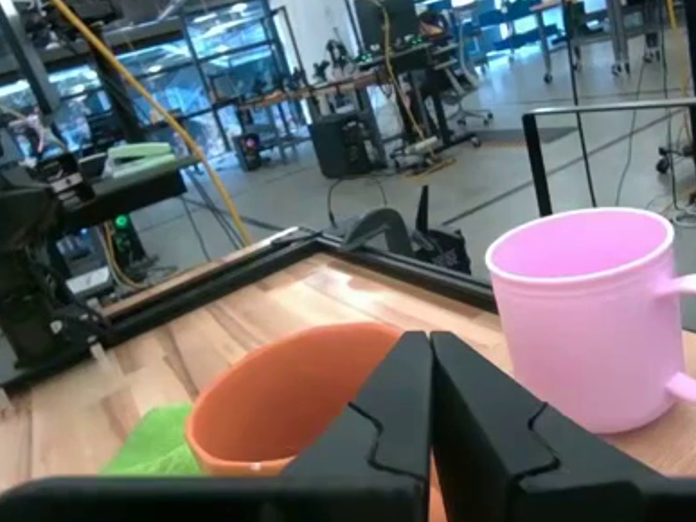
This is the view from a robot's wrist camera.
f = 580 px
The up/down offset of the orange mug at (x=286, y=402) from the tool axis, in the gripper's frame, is 3.5 inches down.
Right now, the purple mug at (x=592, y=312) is 6.1 inches from the gripper tips.
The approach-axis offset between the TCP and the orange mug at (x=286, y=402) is 4.5 inches.
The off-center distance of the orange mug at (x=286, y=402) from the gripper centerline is 2.0 inches left.
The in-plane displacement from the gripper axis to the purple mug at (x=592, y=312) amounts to 3.1 inches right and 2.0 inches down.
